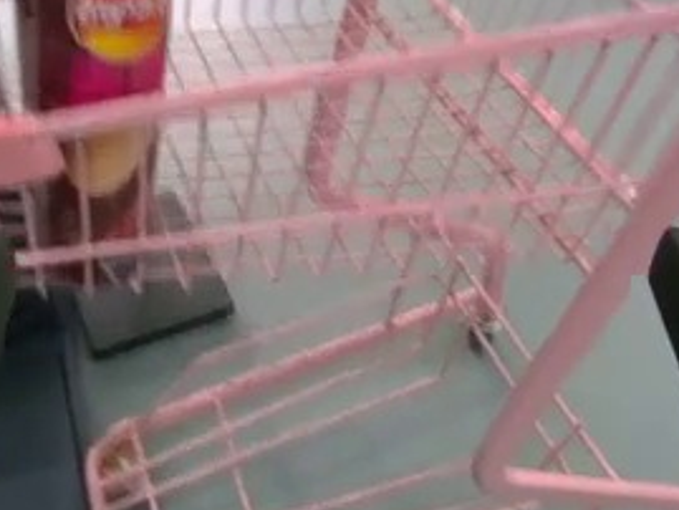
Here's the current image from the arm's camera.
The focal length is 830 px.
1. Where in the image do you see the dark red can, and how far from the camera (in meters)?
<92, 6>, 0.33 metres
